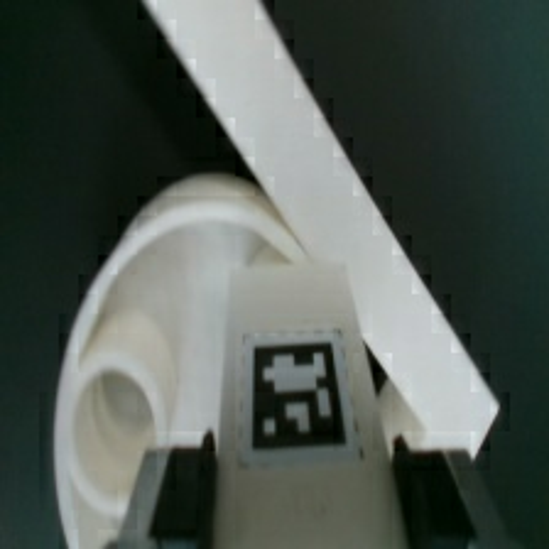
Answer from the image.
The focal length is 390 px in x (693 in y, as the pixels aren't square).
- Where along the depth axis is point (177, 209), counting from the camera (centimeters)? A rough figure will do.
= 12
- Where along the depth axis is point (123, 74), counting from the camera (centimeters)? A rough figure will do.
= 13
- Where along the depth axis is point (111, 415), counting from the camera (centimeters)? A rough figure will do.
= 15
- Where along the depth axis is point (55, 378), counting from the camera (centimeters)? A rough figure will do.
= 15
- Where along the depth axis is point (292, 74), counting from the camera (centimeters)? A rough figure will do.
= 11
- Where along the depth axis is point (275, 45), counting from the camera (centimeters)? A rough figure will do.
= 11
